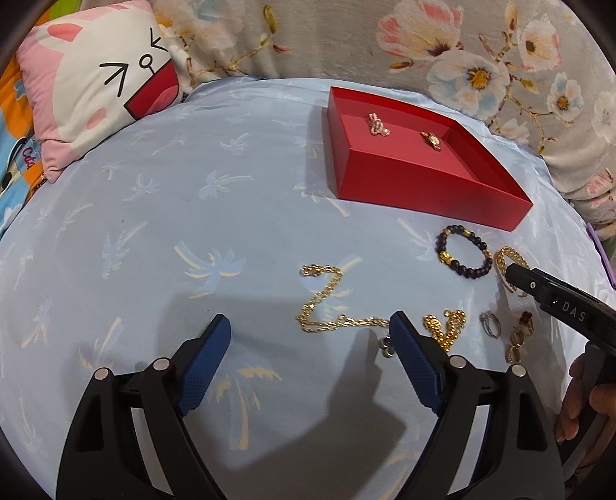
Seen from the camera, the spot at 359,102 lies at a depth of 32.7 centimetres.
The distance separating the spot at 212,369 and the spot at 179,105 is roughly 43.7 centimetres.
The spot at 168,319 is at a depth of 11.5 centimetres.
